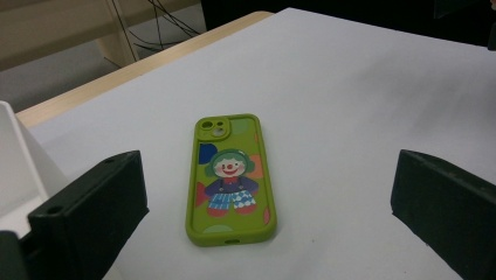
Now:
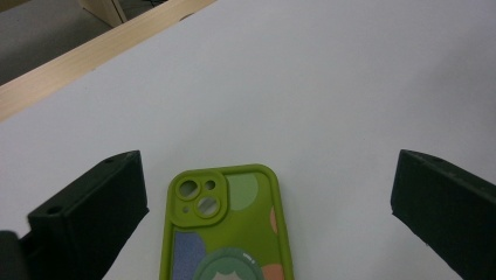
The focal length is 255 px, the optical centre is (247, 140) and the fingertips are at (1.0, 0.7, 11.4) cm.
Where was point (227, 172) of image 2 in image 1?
[230, 117]
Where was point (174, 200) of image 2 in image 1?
[199, 130]
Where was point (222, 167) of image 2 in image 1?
[227, 115]
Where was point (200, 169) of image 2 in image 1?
[214, 116]
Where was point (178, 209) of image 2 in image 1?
[201, 133]
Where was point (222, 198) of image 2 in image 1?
[227, 129]
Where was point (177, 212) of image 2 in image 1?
[200, 134]
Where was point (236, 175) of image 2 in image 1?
[236, 119]
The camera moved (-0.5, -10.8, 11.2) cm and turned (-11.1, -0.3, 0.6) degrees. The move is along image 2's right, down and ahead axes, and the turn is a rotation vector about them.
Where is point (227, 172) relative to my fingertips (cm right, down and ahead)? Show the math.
Same point in image 1: (230, 117)
Lens distortion: small
With the camera's turn undone = (230, 117) rotated by (11.1, 0.3, -0.6) degrees = (230, 66)
Disparity in y = 66 - 172 = -106 px
Pixels from centre = 66 - 140 = -74 px
Depth = (focal length × move down - pixels from centre × move ahead) / disparity = (255 × (-10.8) - (-74) × 11.2) / (-106) = (-2754 - (-828.8)) / (-106) = -1925.2 / (-106) = 18.2 cm
Right of the camera = (x - centre x) × depth / focal length = (227 - 247) × 18.2 / 255 = -1.4 cm
Down from the camera = (y - centre y) × depth / focal length = (172 - 140) × 18.2 / 255 = 2.3 cm
From the fingertips = (right, down, depth) - fingertips = (-1.4, 2.3, 18.2) - (1.0, 0.7, 11.4) = (-2.4, 1.6, 6.8) cm
Between the fingers? no
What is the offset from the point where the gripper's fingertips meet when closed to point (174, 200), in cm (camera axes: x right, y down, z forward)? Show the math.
Same point in image 1: (199, 130)
Lens distortion: small
With the camera's turn undone = (199, 130) rotated by (11.1, 0.3, -0.6) degrees = (199, 80)
Disparity in y = 80 - 200 = -120 px
Pixels from centre = 80 - 140 = -60 px
Depth = (focal length × move down - pixels from centre × move ahead) / disparity = (255 × (-10.8) - (-60) × 11.2) / (-120) = (-2754 - (-672)) / (-120) = -2082 / (-120) = 17.4 cm
Right of the camera = (x - centre x) × depth / focal length = (174 - 247) × 17.4 / 255 = -5.0 cm
Down from the camera = (y - centre y) × depth / focal length = (200 - 140) × 17.4 / 255 = 4.1 cm
From the fingertips = (right, down, depth) - fingertips = (-5.0, 4.1, 17.4) - (1.0, 0.7, 11.4) = (-6.0, 3.4, 6.0) cm
Between the fingers? no
